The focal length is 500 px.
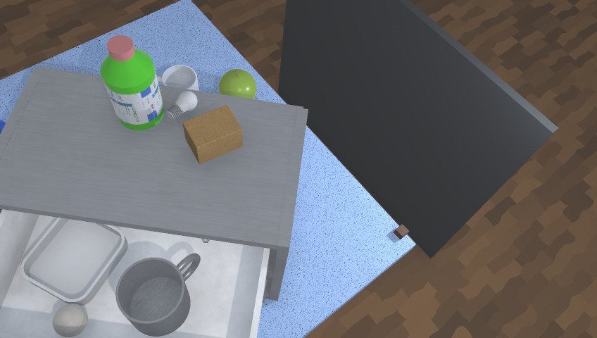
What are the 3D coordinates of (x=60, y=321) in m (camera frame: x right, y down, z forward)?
(-0.304, 0.195, 0.636)

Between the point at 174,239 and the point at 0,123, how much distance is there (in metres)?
0.462

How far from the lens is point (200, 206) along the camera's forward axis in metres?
0.646

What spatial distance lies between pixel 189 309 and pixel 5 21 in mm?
1730

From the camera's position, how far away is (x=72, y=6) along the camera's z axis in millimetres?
1973

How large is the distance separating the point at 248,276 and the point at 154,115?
0.267 m

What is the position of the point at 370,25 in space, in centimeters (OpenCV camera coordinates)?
(17.8, -35.3, 122.4)

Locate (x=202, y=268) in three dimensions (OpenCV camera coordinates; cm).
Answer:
(-14.1, 14.6, 72.9)

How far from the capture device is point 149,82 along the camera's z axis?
629 mm

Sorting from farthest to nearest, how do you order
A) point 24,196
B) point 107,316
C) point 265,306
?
point 265,306
point 107,316
point 24,196

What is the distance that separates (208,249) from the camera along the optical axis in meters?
0.744

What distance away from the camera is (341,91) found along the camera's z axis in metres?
1.493

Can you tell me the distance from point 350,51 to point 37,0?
4.531ft

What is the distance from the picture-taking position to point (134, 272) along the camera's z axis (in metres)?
0.657

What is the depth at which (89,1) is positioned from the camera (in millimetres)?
1994

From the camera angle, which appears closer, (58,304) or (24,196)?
(24,196)

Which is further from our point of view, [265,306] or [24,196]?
[265,306]

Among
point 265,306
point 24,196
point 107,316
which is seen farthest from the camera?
point 265,306

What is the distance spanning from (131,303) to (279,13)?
5.291 feet

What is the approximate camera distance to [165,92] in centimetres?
73.0

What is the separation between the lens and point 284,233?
0.638 meters

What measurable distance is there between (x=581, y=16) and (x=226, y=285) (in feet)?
7.262

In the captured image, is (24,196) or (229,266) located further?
(229,266)
